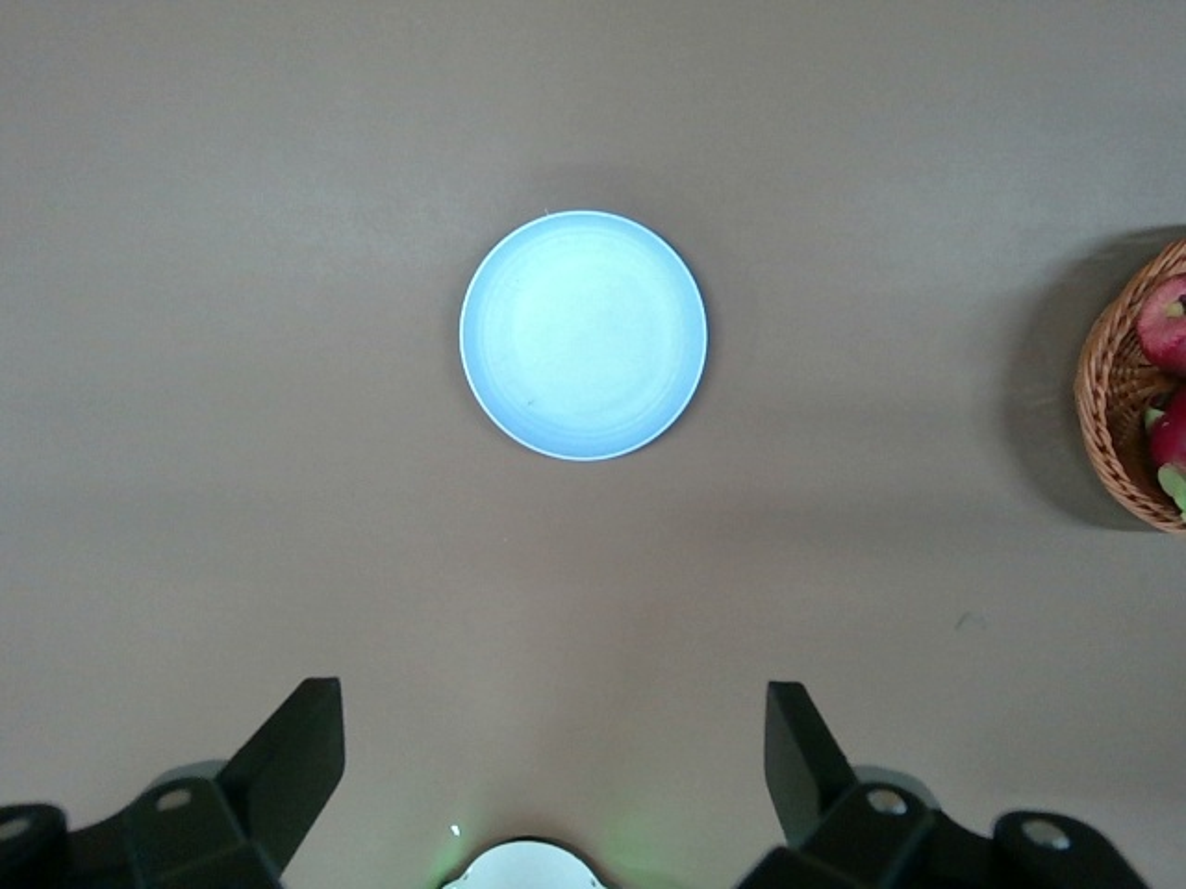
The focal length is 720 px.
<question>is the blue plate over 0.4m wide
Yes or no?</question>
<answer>No.</answer>
